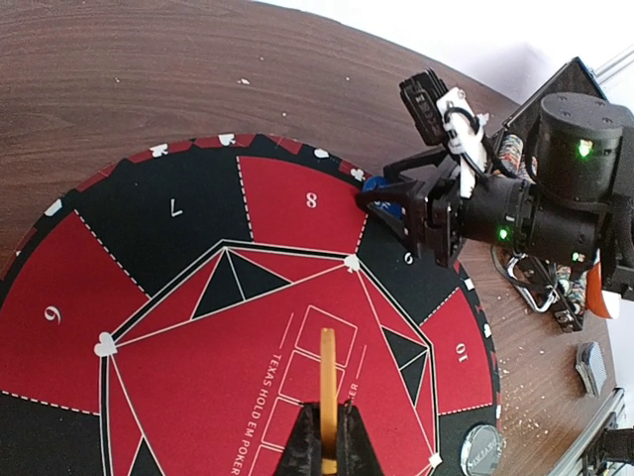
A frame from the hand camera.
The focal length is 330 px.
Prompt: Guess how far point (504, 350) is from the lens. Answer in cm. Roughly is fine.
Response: 35 cm

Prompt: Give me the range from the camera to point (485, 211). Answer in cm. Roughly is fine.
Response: 23 cm

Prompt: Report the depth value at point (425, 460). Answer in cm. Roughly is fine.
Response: 25 cm

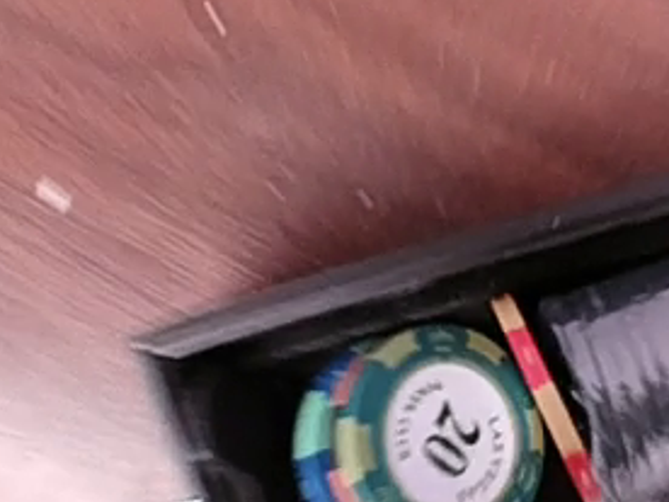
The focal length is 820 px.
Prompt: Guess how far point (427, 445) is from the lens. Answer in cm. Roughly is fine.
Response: 13 cm

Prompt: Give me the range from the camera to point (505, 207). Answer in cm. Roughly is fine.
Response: 15 cm

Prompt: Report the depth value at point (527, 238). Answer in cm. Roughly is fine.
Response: 12 cm

